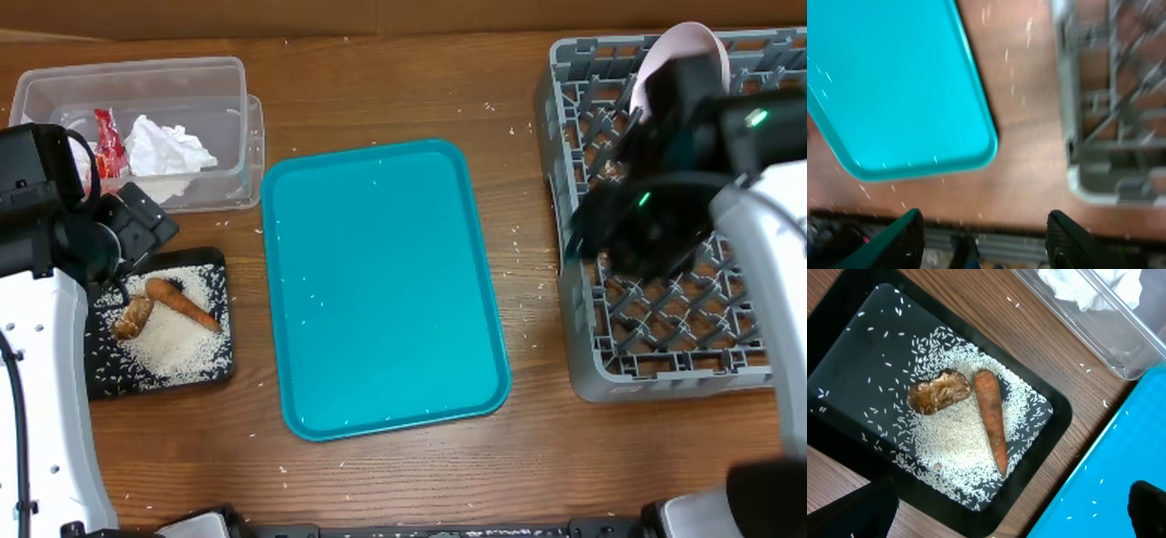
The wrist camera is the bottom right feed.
[request] How far apart are the fingertips and the black tray at (841, 366)?
[reply] ~26.2 cm
[request] Figure out the distance from the fingertips to the brown scrap at (939, 391).
[reply] ~18.9 cm
[request] What lateral offset separates the carrot at (991, 430) from the gripper's fingertips?
[reply] 2.5 cm to the left
[request] Is the carrot at (991, 430) still farther away than 9.3 cm along the line the tool tip is pointing? (yes/no)
[reply] Yes
